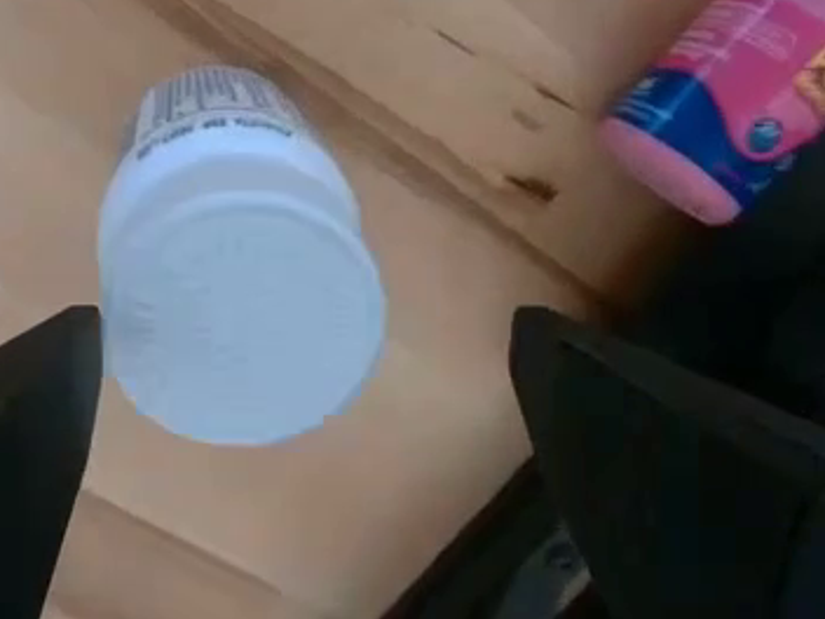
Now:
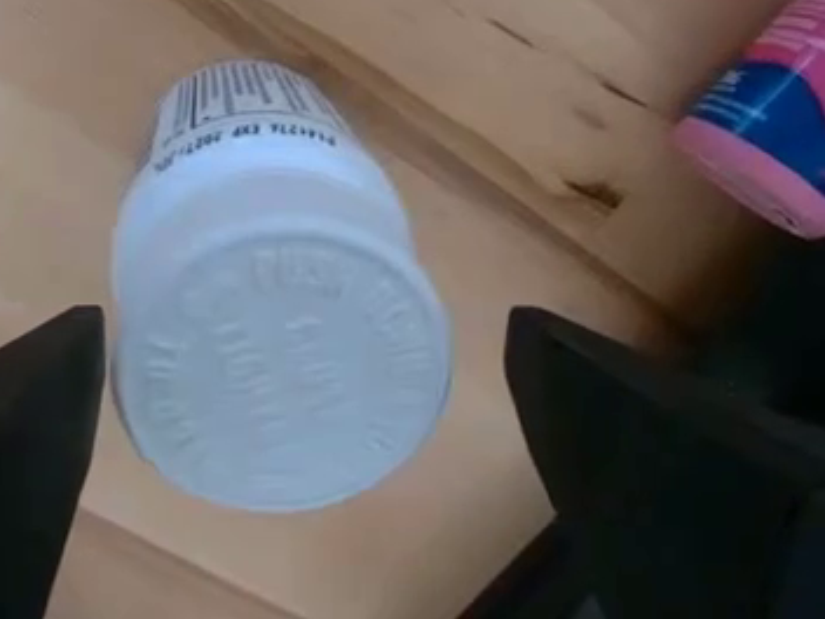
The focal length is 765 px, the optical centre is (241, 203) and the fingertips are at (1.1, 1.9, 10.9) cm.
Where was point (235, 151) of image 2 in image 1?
[205, 140]
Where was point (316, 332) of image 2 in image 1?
[273, 290]
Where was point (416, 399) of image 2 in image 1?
[356, 344]
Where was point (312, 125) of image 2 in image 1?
[273, 120]
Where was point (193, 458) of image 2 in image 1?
[169, 395]
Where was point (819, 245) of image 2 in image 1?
[720, 230]
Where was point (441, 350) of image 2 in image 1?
[379, 314]
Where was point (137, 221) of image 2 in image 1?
[120, 200]
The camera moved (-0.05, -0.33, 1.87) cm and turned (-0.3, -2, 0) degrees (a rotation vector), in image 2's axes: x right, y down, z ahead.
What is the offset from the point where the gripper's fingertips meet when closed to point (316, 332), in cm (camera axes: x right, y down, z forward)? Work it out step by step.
Same point in image 1: (273, 290)
Lens distortion: small
Corrected for the turn = (273, 290) rotated by (0.3, 2, 0) degrees = (300, 286)
Shift in y = 286 − 332 = -46 px
Pixels from centre = 286 − 203 = 83 px
Depth = (focal length × move down − pixels from centre × move ahead) ÷ shift = (765 × (-0.33) − 83 × 1.87) ÷ (-46) = (-252.45 − 155.21) ÷ (-46) = -407.66 ÷ (-46) = 8.9 cm
Right of the camera = (x − centre x) × depth ÷ focal length = (316 − 241) × 8.9 ÷ 765 = 0.9 cm
Down from the camera = (y − centre y) × depth ÷ focal length = (332 − 203) × 8.9 ÷ 765 = 1.5 cm
From the fingertips = (right, down, depth) − fingertips = (0.9, 1.5, 8.9) − (1.1, 1.9, 10.9) = (-0.2, -0.4, -2.0) cm
If I closed now, would that point be between the fingertips? maybe
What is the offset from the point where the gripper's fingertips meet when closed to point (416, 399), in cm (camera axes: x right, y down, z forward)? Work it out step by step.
Same point in image 1: (356, 344)
Lens distortion: small
Corrected for the turn = (356, 344) rotated by (0.3, 2, 0) degrees = (383, 341)
Shift in y = 341 − 399 = -58 px
Pixels from centre = 341 − 203 = 138 px
Depth = (focal length × move down − pixels from centre × move ahead) ÷ shift = (765 × (-0.33) − 138 × 1.87) ÷ (-58) = (-252.45 − 258.06) ÷ (-58) = -510.51 ÷ (-58) = 8.8 cm
Right of the camera = (x − centre x) × depth ÷ focal length = (416 − 241) × 8.8 ÷ 765 = 2.0 cm
Down from the camera = (y − centre y) × depth ÷ focal length = (399 − 203) × 8.8 ÷ 765 = 2.3 cm
From the fingertips = (right, down, depth) − fingertips = (2.0, 2.3, 8.8) − (1.1, 1.9, 10.9) = (0.9, 0.4, -2.1) cm
If I closed now, would that point be between the fingertips? yes
